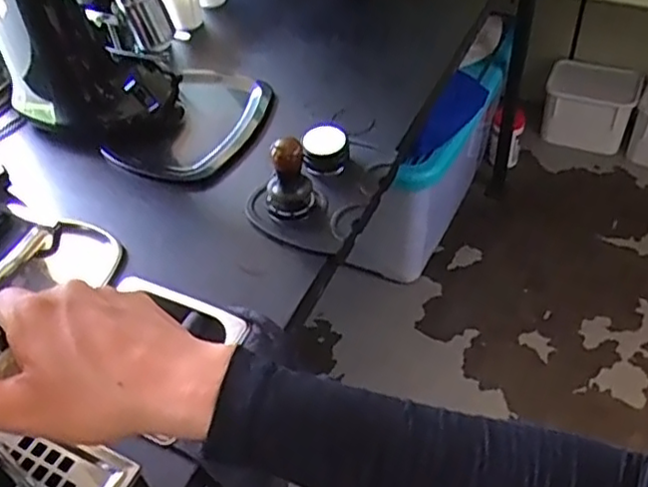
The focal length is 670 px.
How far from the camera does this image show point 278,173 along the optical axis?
0.792 metres

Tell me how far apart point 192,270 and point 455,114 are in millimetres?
929

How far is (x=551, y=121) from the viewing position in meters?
2.139

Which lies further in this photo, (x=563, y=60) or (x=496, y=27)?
(x=563, y=60)

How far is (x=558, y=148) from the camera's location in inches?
85.00

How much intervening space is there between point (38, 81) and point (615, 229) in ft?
5.626

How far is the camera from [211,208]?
887mm

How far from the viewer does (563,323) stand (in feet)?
6.020

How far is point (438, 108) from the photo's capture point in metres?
1.502

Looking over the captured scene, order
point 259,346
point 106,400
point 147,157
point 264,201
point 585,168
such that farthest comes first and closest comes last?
point 585,168
point 147,157
point 264,201
point 259,346
point 106,400

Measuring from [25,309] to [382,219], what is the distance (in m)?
1.431

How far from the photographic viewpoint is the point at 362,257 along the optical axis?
1.851m

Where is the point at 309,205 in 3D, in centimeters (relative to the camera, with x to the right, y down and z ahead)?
(-1.8, -4.8, 84.1)

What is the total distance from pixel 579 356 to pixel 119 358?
1.663 m

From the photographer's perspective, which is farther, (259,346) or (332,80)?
(332,80)

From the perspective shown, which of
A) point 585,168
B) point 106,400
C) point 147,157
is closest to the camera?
point 106,400

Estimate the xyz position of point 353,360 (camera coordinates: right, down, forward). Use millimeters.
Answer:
(80, 318, 1831)

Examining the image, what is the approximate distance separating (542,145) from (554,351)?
73.1 centimetres

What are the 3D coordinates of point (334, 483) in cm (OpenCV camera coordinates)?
(0.5, 12.0, 33.7)

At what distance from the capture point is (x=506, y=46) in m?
1.761

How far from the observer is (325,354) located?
1.839 m

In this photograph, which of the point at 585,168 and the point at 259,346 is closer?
the point at 259,346

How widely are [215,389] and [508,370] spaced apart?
59.79 inches
